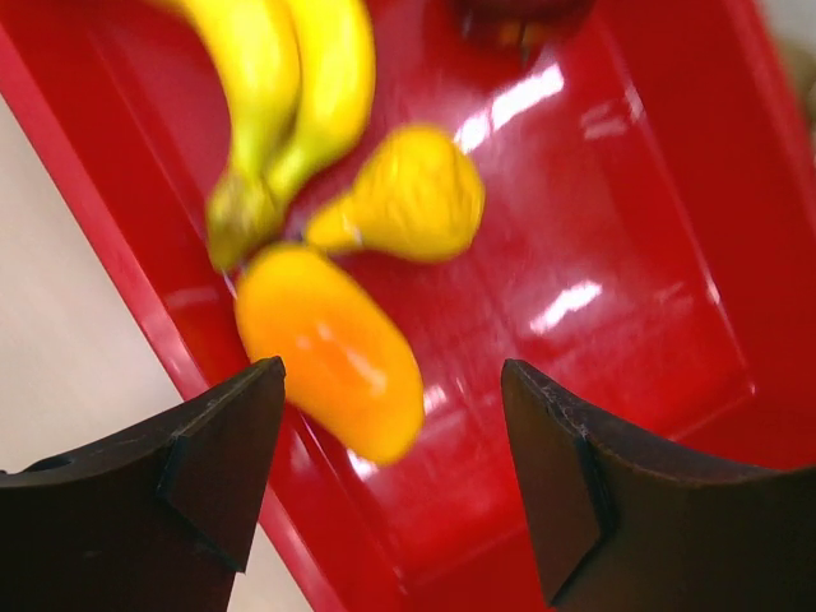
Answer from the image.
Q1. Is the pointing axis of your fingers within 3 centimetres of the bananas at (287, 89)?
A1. nope

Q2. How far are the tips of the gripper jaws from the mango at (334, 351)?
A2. 7.7 centimetres

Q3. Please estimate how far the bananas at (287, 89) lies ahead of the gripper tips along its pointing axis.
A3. 11.9 centimetres

